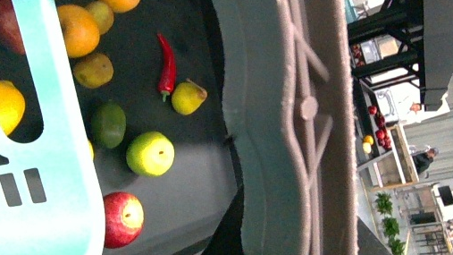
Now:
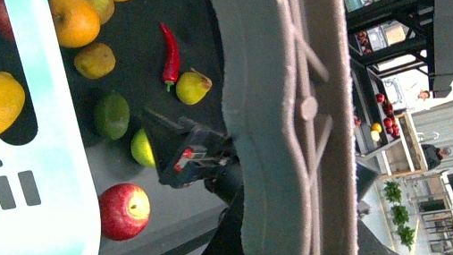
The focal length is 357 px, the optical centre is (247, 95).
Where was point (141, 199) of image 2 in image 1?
[135, 207]
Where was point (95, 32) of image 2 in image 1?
[94, 42]
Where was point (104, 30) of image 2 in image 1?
[104, 41]
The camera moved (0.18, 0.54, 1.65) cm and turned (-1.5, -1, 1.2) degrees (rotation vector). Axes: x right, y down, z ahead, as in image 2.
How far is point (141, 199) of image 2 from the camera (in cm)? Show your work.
Same point in image 1: (135, 207)
Lens distortion: small
Without the rotation = (135, 207) rotated by (1.5, 1, -1.2) degrees = (145, 198)
Shift in x = 145 - 141 = 4 px, too small to triangulate
Estimated depth ≈ 53.3 cm
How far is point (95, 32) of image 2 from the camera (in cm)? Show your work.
Same point in image 1: (94, 42)
Lens distortion: small
Without the rotation = (94, 42) rotated by (1.5, 1, -1.2) degrees = (100, 36)
Shift in x = 100 - 95 = 5 px, too small to triangulate
Estimated depth ≈ 55.5 cm
